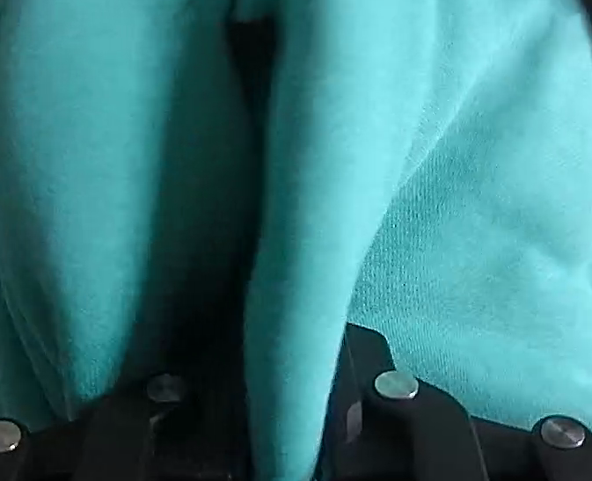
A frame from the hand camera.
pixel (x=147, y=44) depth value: 0.09 m
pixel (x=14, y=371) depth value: 0.11 m
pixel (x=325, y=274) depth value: 0.09 m
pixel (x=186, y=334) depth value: 0.10 m
